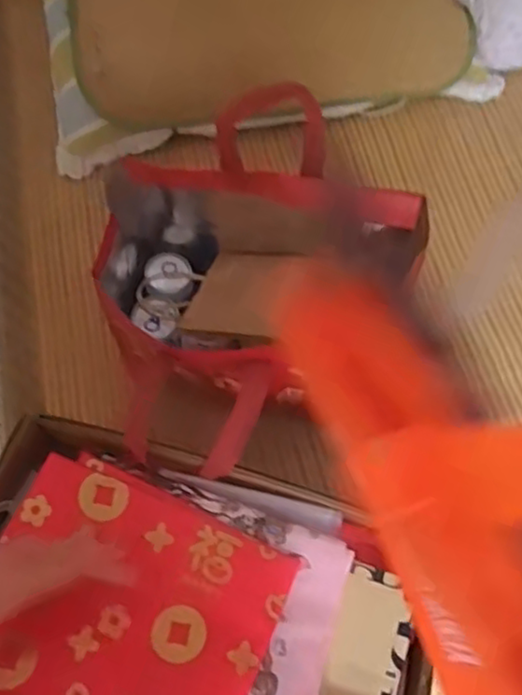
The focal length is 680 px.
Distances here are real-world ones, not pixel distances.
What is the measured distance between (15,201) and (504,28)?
772 millimetres

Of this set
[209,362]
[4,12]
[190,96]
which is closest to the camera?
[209,362]

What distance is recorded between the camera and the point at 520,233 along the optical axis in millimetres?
1016

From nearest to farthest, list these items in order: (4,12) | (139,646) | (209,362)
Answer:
(139,646)
(209,362)
(4,12)

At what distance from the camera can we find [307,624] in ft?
1.84

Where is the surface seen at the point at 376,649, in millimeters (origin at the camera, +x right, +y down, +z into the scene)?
(94, 247, 558)

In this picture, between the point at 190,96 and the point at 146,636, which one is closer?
the point at 146,636

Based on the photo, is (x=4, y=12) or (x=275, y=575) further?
(x=4, y=12)

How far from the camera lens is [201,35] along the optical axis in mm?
1017

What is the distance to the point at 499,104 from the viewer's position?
1091mm

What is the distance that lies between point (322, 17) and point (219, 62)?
179mm

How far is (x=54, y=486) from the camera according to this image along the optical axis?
598mm

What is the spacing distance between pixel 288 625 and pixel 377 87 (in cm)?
85.9

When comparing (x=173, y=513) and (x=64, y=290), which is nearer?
(x=173, y=513)

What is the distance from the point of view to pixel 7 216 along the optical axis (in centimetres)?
99.0

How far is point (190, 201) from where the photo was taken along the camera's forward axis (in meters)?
0.86

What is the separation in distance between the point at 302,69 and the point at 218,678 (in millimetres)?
885

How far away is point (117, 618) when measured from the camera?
547mm

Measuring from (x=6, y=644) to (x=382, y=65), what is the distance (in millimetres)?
969

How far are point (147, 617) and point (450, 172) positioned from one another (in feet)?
2.70

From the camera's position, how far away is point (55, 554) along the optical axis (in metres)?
0.53

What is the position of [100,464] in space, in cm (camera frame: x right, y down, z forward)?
(-14.8, 10.8, 61.9)

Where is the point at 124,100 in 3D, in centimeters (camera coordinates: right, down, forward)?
(-20.4, -37.0, 100.9)
